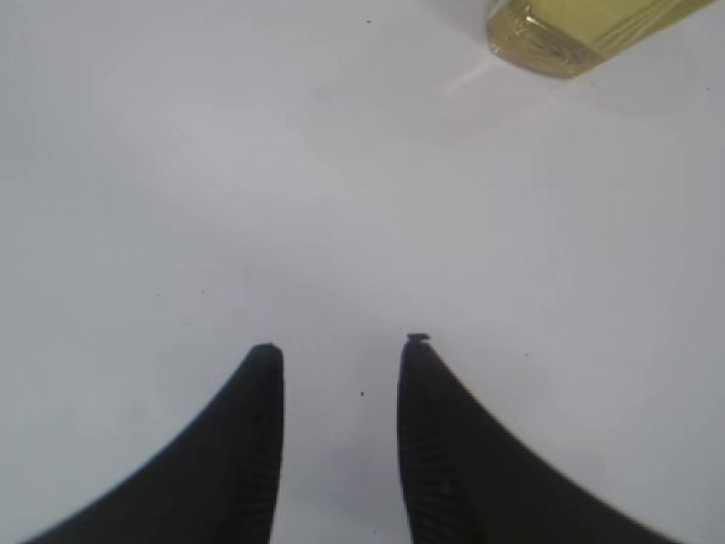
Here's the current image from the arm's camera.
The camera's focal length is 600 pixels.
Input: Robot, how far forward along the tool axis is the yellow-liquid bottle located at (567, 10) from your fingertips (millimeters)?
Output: about 172 millimeters
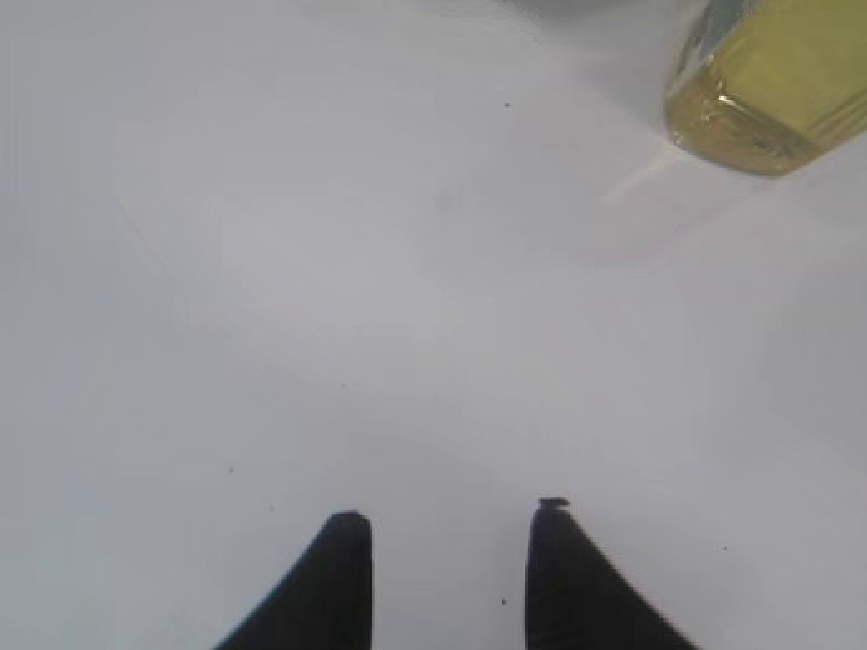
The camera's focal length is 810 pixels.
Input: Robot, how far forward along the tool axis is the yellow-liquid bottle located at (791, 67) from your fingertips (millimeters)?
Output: about 158 millimeters
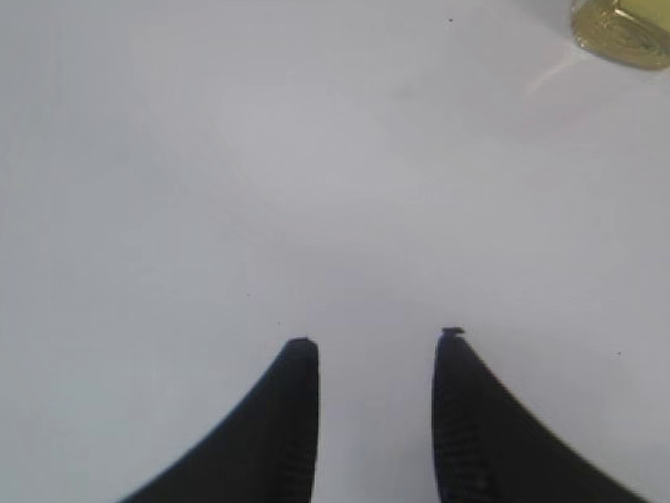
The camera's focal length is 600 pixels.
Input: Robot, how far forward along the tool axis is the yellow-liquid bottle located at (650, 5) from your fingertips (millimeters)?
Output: about 172 millimeters
